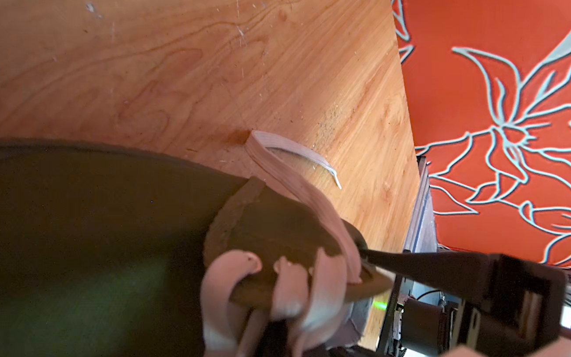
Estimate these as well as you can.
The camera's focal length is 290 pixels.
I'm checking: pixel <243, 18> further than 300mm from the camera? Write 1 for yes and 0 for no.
0

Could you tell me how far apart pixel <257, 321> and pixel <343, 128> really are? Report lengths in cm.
Approximately 23.5cm

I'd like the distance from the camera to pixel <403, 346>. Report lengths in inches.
Approximately 17.7in

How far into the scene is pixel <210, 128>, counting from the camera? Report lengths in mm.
Approximately 159mm

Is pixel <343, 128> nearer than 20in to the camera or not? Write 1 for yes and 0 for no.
1

